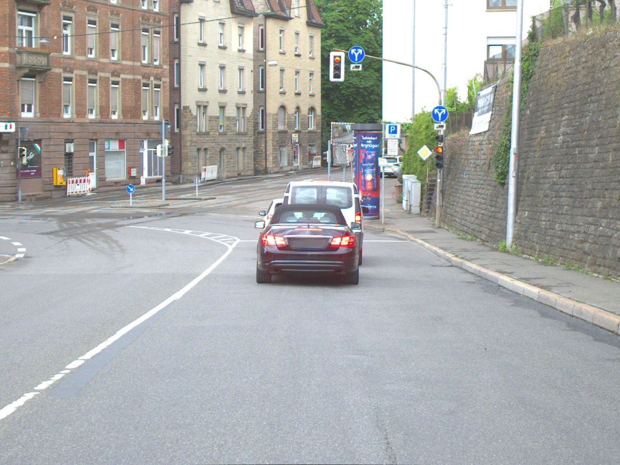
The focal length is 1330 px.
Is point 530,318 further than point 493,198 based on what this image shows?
No

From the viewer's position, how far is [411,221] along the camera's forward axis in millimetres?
54549

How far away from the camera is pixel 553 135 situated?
31498 mm

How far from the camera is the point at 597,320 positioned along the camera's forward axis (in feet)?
55.8

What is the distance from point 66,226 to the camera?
53.1 m

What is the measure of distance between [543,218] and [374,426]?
22.6m

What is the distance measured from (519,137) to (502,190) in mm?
3019

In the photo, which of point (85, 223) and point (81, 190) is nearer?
point (85, 223)

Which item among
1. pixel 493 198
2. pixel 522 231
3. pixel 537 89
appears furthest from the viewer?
pixel 493 198

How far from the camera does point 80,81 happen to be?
77761 mm

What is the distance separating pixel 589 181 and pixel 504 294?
4747mm

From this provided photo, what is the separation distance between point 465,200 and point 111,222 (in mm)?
15859

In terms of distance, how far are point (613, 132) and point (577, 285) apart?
14.5 feet

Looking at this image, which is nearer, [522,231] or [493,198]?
[522,231]

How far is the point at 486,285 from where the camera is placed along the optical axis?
24.7 meters

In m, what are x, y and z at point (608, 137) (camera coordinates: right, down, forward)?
(5.67, -1.80, 25.30)

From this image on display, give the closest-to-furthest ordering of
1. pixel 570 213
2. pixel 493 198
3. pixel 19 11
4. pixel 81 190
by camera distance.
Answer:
pixel 570 213 → pixel 493 198 → pixel 19 11 → pixel 81 190

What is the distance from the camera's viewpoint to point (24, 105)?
71949 mm

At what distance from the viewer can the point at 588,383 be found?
11.2 meters

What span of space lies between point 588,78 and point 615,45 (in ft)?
7.48

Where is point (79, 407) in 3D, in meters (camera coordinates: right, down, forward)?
(-1.62, 1.22, 9.31)

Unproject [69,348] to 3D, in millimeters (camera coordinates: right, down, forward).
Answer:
(-2372, 1136, 13045)

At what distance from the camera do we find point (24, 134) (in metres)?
71.9
